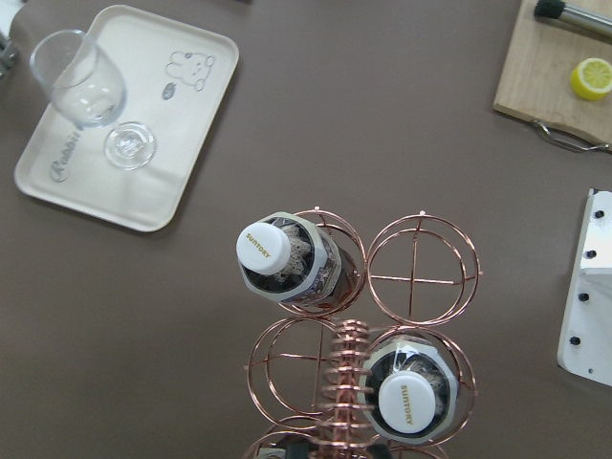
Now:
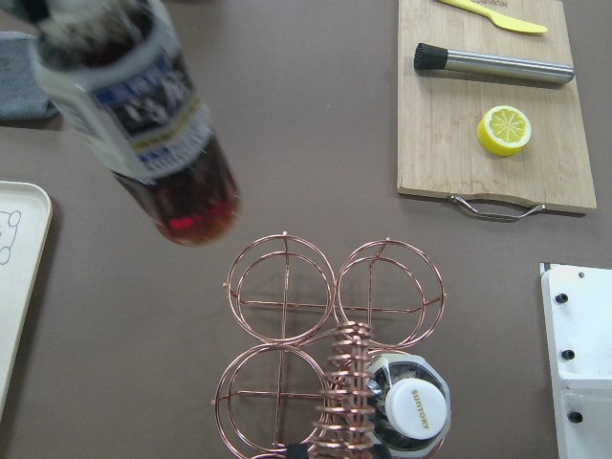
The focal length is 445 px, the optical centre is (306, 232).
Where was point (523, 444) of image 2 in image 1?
[538, 305]
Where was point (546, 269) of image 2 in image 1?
[594, 193]
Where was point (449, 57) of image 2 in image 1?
[565, 10]
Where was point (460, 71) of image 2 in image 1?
[571, 23]
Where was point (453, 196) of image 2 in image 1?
[536, 121]
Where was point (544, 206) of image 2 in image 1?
[607, 145]
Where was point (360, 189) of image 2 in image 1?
[464, 99]
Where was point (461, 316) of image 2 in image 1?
[517, 208]
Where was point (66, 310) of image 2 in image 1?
[236, 132]
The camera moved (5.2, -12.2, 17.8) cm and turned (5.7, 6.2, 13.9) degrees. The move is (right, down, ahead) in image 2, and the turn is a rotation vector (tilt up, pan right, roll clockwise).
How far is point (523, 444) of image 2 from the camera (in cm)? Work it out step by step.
Same point in image 1: (538, 305)
Lens distortion: small
With the camera's turn undone = (538, 305) rotated by (-5.7, -6.2, -13.9) degrees = (498, 295)
Disparity in y = 295 - 444 = -149 px
Pixels from centre = 295 - 232 = 63 px
Depth = (focal length * move down - pixels from centre * move ahead) / disparity = (445 * (-12.2) - 63 * 17.8) / (-149) = (-5429 - 1121.4) / (-149) = -6550.4 / (-149) = 44.0 cm
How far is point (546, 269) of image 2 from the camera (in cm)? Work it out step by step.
Same point in image 1: (594, 193)
Lens distortion: small
With the camera's turn undone = (594, 193) rotated by (-5.7, -6.2, -13.9) degrees = (517, 180)
Disparity in y = 180 - 269 = -89 px
Pixels from centre = 180 - 232 = -52 px
Depth = (focal length * move down - pixels from centre * move ahead) / disparity = (445 * (-12.2) - (-52) * 17.8) / (-89) = (-5429 - (-925.6)) / (-89) = -4503.4 / (-89) = 50.6 cm
